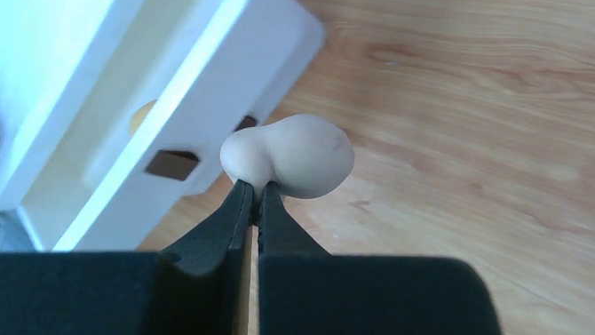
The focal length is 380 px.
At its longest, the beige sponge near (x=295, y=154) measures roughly 2 inches.
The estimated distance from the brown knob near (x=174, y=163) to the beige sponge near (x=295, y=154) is 6 inches.
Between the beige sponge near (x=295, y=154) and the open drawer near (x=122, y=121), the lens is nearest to the beige sponge.
